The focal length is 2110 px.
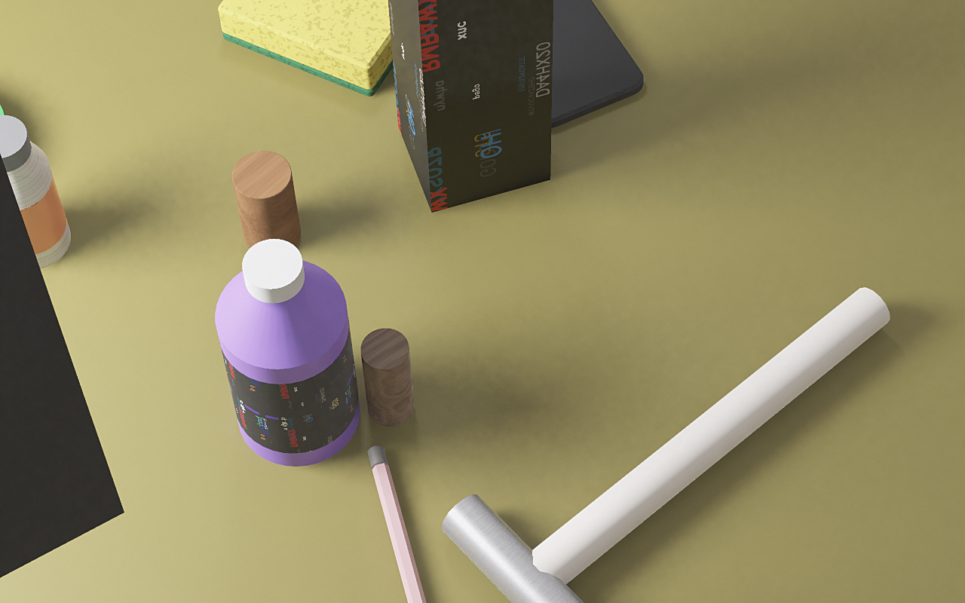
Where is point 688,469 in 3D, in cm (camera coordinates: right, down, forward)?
(11.0, 9.0, 112.8)

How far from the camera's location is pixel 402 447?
116.3 cm

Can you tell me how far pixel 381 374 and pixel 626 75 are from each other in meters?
0.283

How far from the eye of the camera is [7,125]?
1.163 m

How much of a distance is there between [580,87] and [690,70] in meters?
0.072

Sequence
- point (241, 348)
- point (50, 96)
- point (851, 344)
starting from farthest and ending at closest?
point (50, 96)
point (851, 344)
point (241, 348)

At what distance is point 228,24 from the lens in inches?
51.46

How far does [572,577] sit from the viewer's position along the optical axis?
1104 millimetres

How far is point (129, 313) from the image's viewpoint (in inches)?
47.78

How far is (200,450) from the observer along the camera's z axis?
116.4 centimetres

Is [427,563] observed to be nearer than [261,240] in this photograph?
Yes

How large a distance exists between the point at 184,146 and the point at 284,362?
0.256 m

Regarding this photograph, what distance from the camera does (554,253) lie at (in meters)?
1.231

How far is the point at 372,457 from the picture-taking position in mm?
1150

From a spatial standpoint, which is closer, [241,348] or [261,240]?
[241,348]

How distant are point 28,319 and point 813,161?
58.4 centimetres

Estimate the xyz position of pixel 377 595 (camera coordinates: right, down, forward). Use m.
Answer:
(-0.056, 0.155, 1.114)
